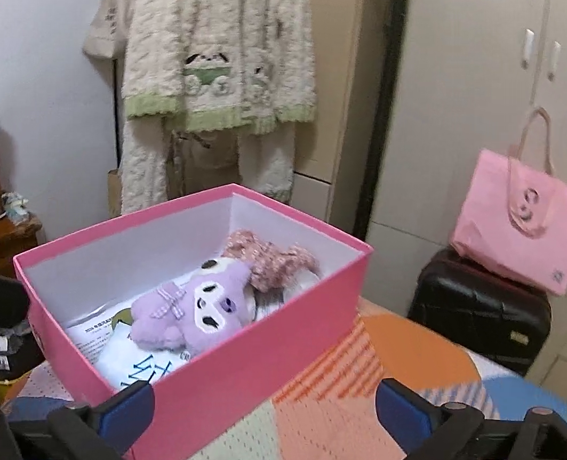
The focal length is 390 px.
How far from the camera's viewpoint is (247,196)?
489 mm

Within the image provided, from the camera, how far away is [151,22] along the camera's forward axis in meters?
0.742

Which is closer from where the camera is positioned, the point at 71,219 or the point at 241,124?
the point at 241,124

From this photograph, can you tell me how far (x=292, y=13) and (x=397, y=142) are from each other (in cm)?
45.2

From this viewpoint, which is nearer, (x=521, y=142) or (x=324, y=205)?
(x=521, y=142)

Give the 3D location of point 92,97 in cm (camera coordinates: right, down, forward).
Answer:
(-68.4, -51.2, 128.8)

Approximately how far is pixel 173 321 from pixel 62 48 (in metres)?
1.267

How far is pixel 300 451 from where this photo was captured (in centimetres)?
28.8

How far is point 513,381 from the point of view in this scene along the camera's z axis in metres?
0.386

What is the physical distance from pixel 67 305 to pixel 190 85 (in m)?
0.647

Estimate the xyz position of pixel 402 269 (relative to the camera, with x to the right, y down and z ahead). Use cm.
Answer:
(34.8, 10.8, 112.6)

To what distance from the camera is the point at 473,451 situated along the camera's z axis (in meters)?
0.071

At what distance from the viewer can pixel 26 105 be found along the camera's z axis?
109.3cm

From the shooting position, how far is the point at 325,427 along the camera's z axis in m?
0.314

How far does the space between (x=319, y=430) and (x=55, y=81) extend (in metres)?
1.364

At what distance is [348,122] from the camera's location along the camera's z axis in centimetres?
119.7

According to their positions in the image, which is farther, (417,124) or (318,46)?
(318,46)

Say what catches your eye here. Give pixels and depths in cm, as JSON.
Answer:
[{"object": "box", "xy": [216, 381], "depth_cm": 25.4}, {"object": "purple plush", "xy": [190, 312], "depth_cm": 31.4}, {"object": "cluttered wooden nightstand", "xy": [10, 240], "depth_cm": 85.0}]
